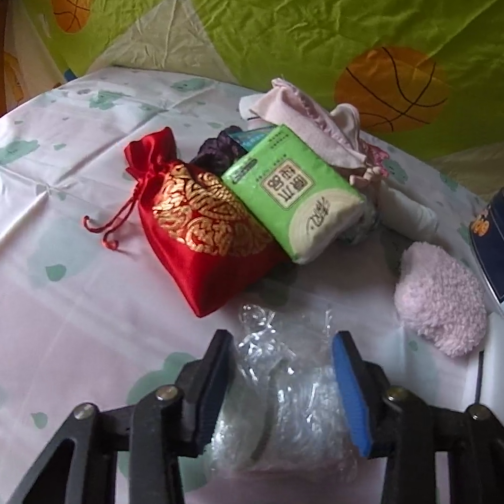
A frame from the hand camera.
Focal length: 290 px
Quick one: depth of the red drawstring pouch?
[A] 5.0 inches
[B] 9.5 inches
A
Determine the physical width of the green tissue pack.
[A] 1.1 inches
[B] 3.2 inches
[C] 1.9 inches
[D] 5.4 inches
C
From this vantage point, how far off is the green tissue pack?
[A] 5.8 inches
[B] 3.0 inches
A
